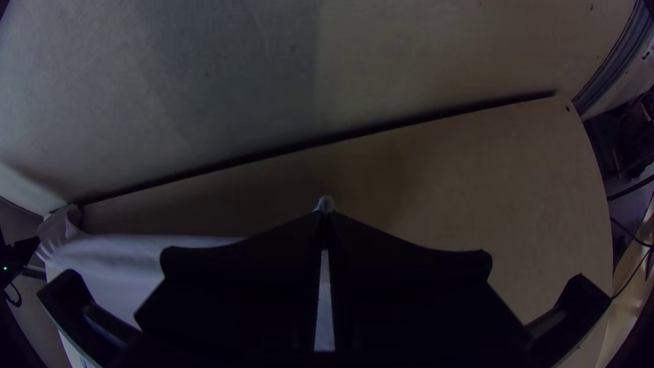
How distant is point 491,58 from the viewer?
0.443 feet

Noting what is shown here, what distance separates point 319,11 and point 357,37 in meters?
0.03

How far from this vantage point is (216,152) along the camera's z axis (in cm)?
19.7

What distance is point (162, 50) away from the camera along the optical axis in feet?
0.30

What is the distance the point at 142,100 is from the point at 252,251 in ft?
0.46

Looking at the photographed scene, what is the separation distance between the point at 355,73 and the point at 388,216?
10.0cm

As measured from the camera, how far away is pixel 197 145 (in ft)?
0.60

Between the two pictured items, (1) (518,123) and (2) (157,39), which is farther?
(1) (518,123)

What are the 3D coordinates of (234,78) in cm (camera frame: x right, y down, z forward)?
(-5.5, -4.6, 12.7)

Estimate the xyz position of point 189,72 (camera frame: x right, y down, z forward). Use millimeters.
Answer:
(-79, -48, 113)

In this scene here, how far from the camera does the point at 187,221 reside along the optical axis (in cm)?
18.1

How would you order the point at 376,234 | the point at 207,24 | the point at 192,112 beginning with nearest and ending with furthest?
1. the point at 376,234
2. the point at 207,24
3. the point at 192,112

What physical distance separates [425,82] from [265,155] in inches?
5.65

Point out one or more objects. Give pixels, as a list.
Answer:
- shirt (122, 266)

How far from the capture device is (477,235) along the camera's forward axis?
0.462 feet

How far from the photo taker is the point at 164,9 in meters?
0.07

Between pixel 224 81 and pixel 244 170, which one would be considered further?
pixel 244 170

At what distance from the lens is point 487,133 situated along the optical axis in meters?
0.17
